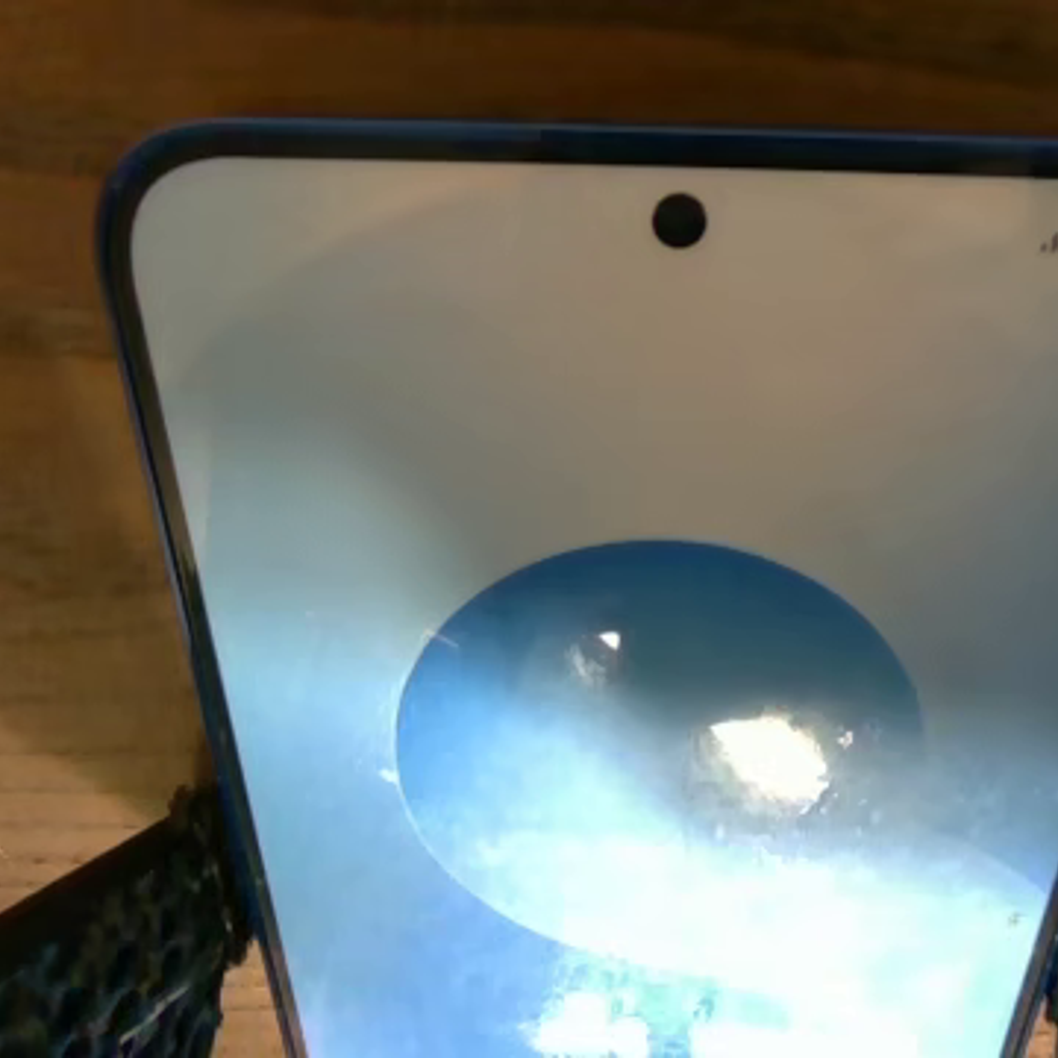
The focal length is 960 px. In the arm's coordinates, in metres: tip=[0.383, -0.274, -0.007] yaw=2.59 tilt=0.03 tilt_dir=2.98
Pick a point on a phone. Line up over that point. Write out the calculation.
Phone: pixel (683, 436)
Where the gripper would land: (631, 867)
Offset right in the picture ≈ 0.003 m
Offset up in the picture ≈ 0.049 m
Picture right, in the arm's axes = (cos(yaw), sin(yaw)) = (cos(2.59), sin(2.59)) = (-0.852, 0.524)
Picture up, in the arm's axes = (-sin(yaw), cos(yaw)) = (-0.524, -0.852)
Move = offset right · picture right + offset up · picture up = 0.003 · (-0.852, 0.524) + 0.049 · (-0.524, -0.852) = (-0.028, -0.040) m
New position = tip + move = (0.383, -0.274) + (-0.028, -0.040) = (0.355, -0.314) m
Distance to move = √((-0.028)² + (-0.040)²) = 0.049 m
Already lined up (within 0.02 m)? 0.049 ≥ 0.02, so no
